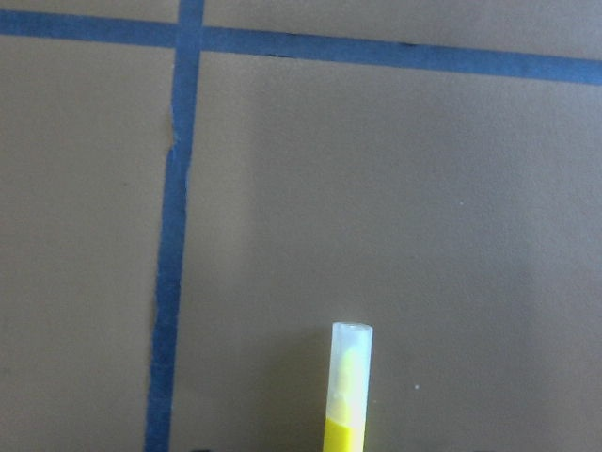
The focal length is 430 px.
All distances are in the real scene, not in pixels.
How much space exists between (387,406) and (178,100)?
15.1 cm

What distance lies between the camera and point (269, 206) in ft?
0.582

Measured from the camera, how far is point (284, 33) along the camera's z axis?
0.178 m

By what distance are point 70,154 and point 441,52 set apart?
0.516ft

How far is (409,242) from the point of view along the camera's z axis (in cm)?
17.9

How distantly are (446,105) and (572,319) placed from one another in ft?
0.338

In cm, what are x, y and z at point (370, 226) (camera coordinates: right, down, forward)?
(2.8, 0.1, 17.8)

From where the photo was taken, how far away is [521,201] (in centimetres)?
18.0

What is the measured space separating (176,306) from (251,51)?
10.8 cm

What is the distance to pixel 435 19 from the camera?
0.589 ft

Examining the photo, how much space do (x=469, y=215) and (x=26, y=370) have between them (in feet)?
0.626

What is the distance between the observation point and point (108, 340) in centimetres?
17.6

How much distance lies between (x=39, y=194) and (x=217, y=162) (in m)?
0.073

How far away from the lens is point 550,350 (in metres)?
0.180

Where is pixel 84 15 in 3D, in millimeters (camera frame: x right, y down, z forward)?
(-88, -85, 176)

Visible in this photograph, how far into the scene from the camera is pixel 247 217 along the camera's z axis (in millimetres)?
177

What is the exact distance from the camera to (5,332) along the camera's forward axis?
17.5 centimetres

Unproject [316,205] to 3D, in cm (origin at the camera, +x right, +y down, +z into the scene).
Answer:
(0.6, -0.8, 17.8)
